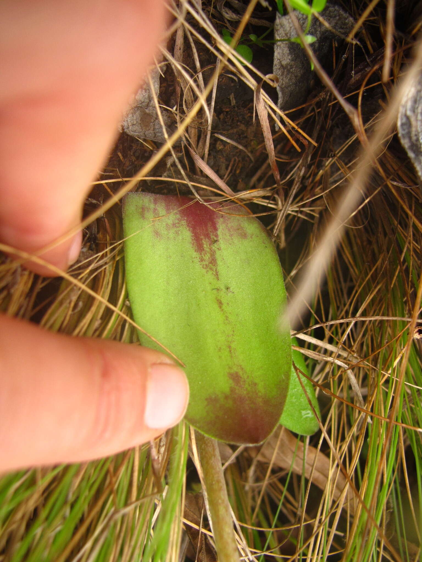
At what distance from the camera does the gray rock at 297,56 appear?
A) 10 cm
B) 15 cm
A) 10 cm
